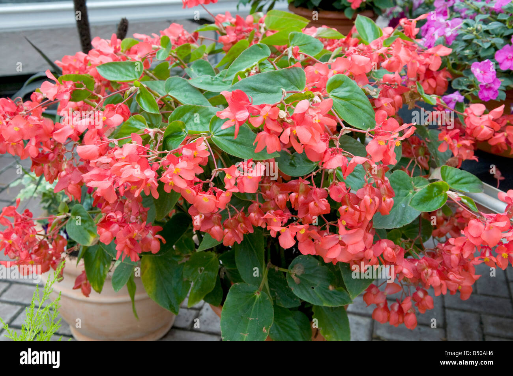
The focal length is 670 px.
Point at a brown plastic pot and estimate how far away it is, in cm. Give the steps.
Position in the image: (109, 311)
Edge pixels: (43, 282), (169, 328)
Apparent size = sqrt((169 - 43)^2 + (328 - 282)^2) = 134 px
True size: about 34.4 cm
Depth = focal length * true size / apparent size = 670 * 34.4 / 134 = 172.0 cm
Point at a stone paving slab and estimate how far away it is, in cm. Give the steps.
Position in the image: (463, 326)
Edge pixels: (446, 319), (482, 334)
Apparent size = sqrt((482 - 446)^2 + (334 - 319)^2) = 39 px
True size: about 11.2 cm
Depth = focal length * true size / apparent size = 670 * 11.2 / 39 = 192.4 cm
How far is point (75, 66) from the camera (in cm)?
130.4
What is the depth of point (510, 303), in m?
2.041
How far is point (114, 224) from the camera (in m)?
1.130
